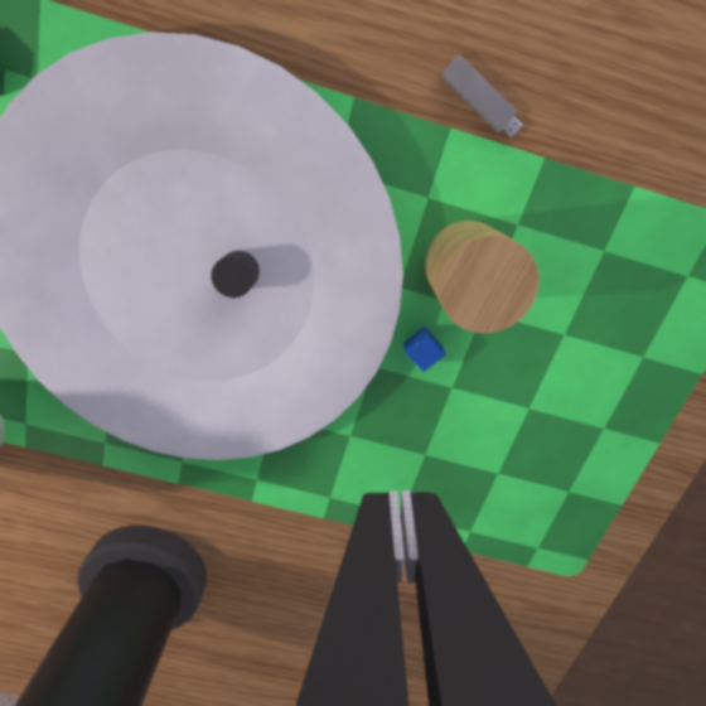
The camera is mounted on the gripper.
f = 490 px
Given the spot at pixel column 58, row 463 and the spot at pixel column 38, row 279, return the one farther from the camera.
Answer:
spot at pixel column 58, row 463
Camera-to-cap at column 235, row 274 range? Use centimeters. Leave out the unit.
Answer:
26
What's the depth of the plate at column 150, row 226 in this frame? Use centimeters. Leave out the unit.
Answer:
27
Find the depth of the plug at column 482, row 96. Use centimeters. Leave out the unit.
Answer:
25
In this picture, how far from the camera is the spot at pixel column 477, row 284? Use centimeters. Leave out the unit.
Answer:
23
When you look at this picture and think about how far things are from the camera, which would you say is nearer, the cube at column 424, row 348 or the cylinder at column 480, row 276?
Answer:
cylinder
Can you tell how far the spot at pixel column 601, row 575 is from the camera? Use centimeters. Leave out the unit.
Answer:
37
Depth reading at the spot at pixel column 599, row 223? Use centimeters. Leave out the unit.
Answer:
27
